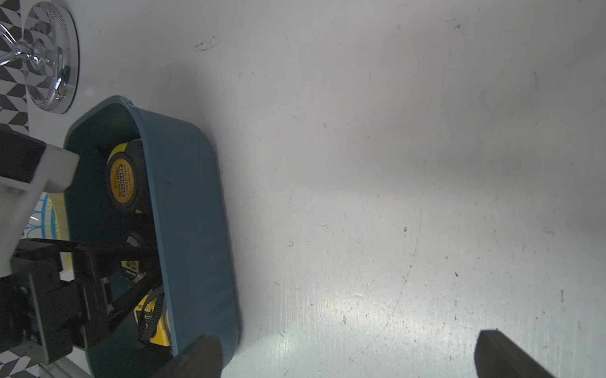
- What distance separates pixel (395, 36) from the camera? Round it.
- I'd estimate 16cm.
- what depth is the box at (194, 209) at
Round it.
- Looks like 23cm.
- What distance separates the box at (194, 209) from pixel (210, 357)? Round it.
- Approximately 15cm.
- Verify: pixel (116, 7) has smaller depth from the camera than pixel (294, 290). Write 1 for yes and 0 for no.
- 0
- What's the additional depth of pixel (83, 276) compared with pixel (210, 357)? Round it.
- Looks like 13cm.
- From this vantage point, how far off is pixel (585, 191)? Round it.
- I'd estimate 12cm.
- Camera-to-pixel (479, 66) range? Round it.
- Pixel (479, 66) sits about 14cm away.
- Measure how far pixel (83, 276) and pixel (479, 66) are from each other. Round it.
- Roughly 31cm.
